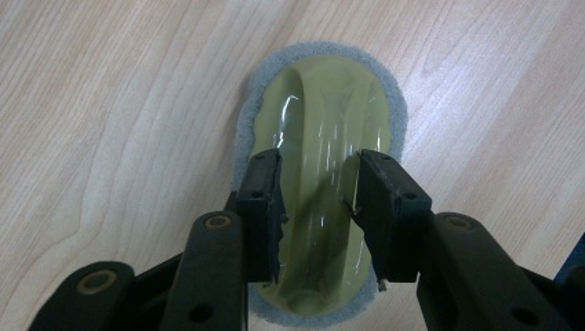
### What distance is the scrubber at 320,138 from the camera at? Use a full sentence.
The camera is separated from the scrubber at 320,138 by 113 mm.

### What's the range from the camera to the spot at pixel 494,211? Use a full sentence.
The distance between the lens and the spot at pixel 494,211 is 166 mm.

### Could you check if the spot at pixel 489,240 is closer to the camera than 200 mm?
yes

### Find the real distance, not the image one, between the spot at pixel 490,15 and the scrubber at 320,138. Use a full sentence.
The actual distance between the spot at pixel 490,15 and the scrubber at 320,138 is close to 128 mm.

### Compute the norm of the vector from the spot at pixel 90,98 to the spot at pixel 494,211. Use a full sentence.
The segment joining the spot at pixel 90,98 and the spot at pixel 494,211 has a length of 230 mm.

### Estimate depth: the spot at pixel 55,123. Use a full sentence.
In this image, the depth of the spot at pixel 55,123 is roughly 160 mm.

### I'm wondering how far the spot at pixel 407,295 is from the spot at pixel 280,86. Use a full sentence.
From the spot at pixel 280,86 to the spot at pixel 407,295 it is 133 mm.

